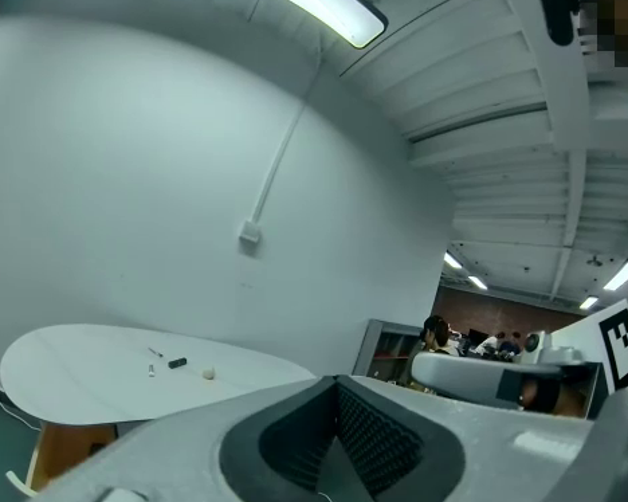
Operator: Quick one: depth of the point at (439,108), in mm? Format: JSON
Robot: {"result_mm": 1209}
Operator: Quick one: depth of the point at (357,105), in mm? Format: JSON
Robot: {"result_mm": 1345}
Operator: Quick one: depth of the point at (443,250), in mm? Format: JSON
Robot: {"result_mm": 1985}
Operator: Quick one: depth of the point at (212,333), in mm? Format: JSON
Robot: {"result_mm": 945}
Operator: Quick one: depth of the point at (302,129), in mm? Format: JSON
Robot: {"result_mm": 1152}
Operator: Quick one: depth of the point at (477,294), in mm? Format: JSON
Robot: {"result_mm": 4271}
